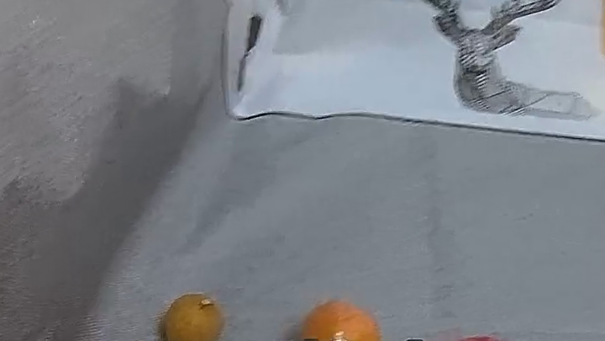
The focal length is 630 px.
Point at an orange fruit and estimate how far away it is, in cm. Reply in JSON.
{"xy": [349, 333], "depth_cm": 26.3}
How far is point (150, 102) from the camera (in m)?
0.257
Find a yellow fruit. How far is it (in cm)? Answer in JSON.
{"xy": [195, 322], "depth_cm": 27.5}
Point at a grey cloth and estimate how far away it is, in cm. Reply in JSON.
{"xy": [22, 162], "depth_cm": 16.9}
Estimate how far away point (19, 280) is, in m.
0.167
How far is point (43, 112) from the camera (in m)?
0.185
